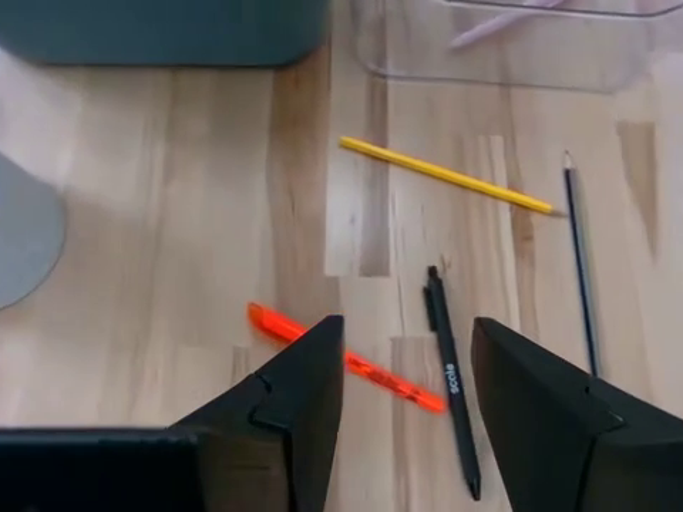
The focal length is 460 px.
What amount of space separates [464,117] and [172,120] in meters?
0.217

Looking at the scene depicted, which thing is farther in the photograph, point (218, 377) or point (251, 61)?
point (251, 61)

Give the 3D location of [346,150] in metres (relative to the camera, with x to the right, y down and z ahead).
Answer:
(0.004, -0.077, 0.338)

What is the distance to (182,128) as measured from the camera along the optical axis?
1.118 ft

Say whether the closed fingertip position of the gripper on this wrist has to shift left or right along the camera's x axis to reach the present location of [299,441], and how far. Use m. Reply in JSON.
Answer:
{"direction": "left", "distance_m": 0.023}

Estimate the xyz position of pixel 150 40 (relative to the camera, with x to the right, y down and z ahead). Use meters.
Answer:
(-0.129, -0.146, 0.321)

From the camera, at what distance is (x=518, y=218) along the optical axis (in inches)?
12.84

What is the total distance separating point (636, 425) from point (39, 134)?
391 mm

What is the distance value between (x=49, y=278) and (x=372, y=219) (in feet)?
0.701

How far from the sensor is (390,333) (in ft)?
0.988

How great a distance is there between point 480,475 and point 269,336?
0.157 m

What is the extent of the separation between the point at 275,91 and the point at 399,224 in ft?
0.454

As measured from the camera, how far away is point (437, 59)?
0.342 meters

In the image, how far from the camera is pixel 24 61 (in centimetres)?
35.3

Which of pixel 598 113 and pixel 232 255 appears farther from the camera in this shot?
pixel 598 113

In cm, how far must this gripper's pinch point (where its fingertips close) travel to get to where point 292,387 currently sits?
4.6

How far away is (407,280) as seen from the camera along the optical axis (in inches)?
12.27

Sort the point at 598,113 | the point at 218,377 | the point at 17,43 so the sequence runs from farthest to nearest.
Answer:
the point at 598,113 > the point at 17,43 > the point at 218,377

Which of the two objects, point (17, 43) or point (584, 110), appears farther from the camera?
point (584, 110)

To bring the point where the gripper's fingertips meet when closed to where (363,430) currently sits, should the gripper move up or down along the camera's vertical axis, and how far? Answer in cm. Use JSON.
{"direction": "down", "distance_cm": 8.8}

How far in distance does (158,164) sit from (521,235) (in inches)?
10.31

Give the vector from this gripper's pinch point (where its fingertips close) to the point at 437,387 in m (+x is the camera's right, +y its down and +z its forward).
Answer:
(0.044, 0.065, 0.183)

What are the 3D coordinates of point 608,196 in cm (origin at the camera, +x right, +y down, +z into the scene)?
(20.1, -4.4, 33.2)

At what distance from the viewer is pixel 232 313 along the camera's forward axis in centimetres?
30.4

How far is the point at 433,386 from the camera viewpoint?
11.49 inches

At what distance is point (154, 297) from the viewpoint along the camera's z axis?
306 millimetres

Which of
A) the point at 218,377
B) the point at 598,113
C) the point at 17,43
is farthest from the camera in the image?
the point at 598,113
